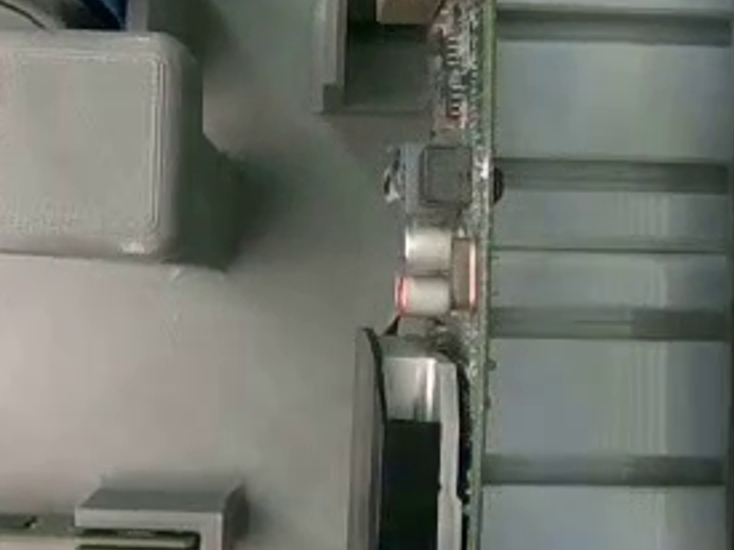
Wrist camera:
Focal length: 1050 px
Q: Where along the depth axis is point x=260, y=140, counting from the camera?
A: 10.8 inches
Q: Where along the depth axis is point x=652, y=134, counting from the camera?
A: 11.1 inches
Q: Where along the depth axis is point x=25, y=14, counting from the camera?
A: 8.4 inches
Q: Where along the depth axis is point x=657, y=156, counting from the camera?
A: 11.1 inches
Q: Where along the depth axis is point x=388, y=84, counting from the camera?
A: 10.4 inches
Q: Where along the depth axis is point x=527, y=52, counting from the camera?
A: 11.1 inches
